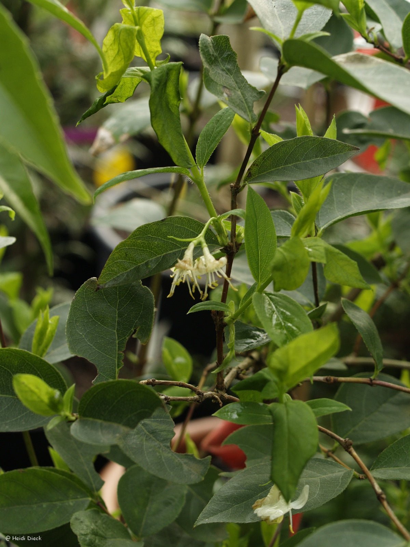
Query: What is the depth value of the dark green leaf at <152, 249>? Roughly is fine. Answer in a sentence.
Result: It's roughly 30cm from the lens.
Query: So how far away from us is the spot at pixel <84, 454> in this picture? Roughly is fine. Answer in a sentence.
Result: The spot at pixel <84, 454> sits about 36cm away.
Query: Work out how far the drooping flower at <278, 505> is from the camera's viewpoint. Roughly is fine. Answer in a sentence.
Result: The depth is 29cm.
